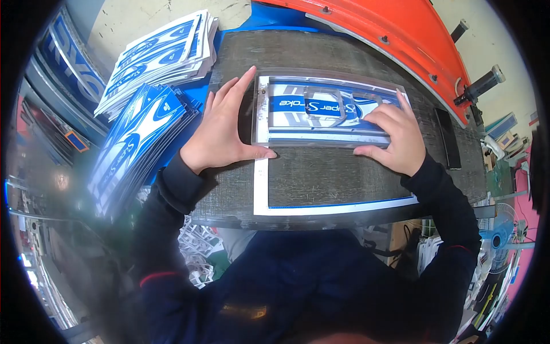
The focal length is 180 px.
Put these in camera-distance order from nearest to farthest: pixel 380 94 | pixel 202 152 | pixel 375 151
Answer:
1. pixel 202 152
2. pixel 375 151
3. pixel 380 94

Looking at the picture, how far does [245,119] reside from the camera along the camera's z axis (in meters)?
0.283

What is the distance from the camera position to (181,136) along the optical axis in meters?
0.291

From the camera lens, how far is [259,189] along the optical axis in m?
0.259

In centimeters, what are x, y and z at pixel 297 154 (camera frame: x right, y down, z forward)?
(3.4, -2.5, 27.3)

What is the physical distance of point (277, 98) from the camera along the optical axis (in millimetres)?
277

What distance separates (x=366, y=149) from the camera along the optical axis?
25.0 centimetres

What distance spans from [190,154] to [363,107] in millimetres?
308

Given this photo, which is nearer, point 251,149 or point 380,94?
point 251,149

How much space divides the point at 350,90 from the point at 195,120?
0.953 ft

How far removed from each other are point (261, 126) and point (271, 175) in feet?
0.258

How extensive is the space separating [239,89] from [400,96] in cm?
26.3

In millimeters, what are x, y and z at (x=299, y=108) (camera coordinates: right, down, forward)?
(38, -101, 273)

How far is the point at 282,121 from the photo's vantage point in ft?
0.883

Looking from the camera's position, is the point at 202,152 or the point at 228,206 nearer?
the point at 202,152

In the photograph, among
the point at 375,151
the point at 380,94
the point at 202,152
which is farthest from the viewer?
the point at 380,94

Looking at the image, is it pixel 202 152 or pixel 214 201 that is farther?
pixel 214 201

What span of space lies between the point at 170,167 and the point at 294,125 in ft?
0.650

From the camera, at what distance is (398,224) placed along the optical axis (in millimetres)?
568

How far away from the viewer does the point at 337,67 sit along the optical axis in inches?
12.18

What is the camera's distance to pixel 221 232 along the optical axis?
597 mm

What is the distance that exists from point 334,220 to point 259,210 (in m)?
0.115

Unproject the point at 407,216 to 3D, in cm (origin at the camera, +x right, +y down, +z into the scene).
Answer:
(25.0, 8.8, 25.8)
